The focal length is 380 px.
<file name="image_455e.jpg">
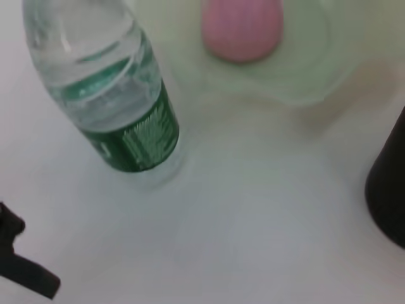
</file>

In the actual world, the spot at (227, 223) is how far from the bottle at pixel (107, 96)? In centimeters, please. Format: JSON {"estimate_cm": 12}
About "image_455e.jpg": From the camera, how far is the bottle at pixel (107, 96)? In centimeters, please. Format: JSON {"estimate_cm": 19}
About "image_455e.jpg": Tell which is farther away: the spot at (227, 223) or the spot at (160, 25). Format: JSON {"estimate": "spot at (160, 25)"}
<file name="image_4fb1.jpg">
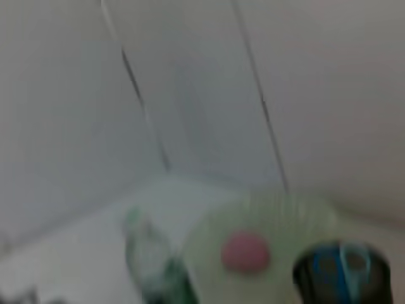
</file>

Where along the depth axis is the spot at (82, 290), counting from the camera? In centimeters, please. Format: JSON {"estimate_cm": 57}
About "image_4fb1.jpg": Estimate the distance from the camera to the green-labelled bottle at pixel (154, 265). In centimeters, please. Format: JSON {"estimate_cm": 40}
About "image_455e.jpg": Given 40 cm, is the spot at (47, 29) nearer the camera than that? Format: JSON {"estimate": true}
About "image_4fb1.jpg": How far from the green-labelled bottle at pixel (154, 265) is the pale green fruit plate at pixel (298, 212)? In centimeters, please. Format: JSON {"estimate_cm": 26}
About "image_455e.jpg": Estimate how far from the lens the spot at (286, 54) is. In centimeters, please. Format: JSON {"estimate_cm": 31}
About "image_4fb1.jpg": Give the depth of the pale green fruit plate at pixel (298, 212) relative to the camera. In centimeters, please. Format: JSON {"estimate_cm": 57}
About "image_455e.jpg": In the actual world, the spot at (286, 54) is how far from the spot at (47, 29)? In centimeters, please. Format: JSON {"estimate_cm": 20}
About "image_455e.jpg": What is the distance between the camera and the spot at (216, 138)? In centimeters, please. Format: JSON {"estimate_cm": 29}
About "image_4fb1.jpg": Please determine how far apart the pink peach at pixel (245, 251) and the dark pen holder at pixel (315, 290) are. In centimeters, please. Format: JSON {"estimate_cm": 18}
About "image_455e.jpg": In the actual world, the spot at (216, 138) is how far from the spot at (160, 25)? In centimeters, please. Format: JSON {"estimate_cm": 13}
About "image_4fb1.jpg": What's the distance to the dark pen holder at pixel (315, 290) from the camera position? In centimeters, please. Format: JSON {"estimate_cm": 33}
